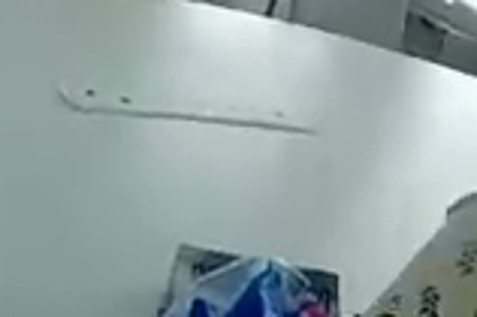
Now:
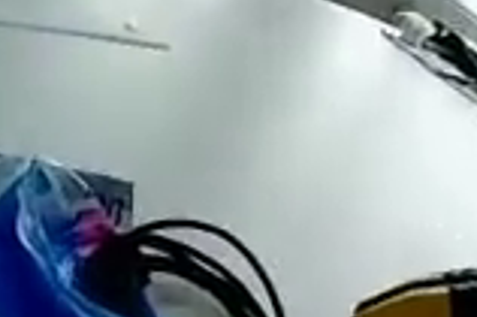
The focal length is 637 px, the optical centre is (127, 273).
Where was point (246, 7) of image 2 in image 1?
[366, 80]
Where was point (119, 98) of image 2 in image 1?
[289, 186]
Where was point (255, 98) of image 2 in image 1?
[399, 176]
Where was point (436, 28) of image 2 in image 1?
out of view
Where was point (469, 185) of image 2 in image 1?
out of view
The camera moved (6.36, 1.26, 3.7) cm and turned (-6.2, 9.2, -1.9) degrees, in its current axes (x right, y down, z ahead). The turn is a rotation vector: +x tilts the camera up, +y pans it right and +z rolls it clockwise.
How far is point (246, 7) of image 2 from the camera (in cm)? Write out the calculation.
Match in image 1: (366, 80)
Lens distortion: too large to triangulate
Estimated depth: about 97.8 cm
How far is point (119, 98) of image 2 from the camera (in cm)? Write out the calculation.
Match in image 1: (289, 186)
Lens distortion: too large to triangulate
Estimated depth: about 50.3 cm
